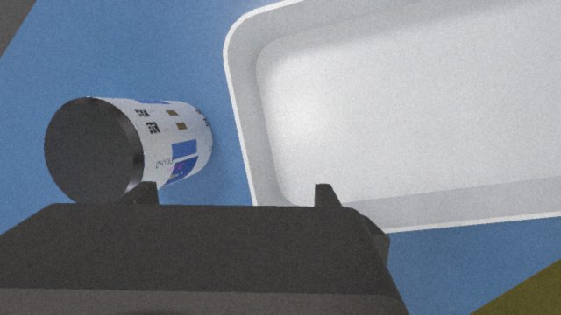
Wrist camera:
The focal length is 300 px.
### Which is closer: point (538,199), the bin at (402,108)? Answer in a sentence.
Point (538,199) sits closer.

### Camera-to-point (445,297) range, in centimetres? Answer in a sentence.
The camera is 26.5 cm from point (445,297).

### How far does the can at (124,145) sit from the bin at (402,108), in centimetres? Tell me briefly.
20.8 cm

### Give the depth of the can at (124,145) relative to the camera. Give it in centimetres. Tell me briefly.
About 18.1 cm.

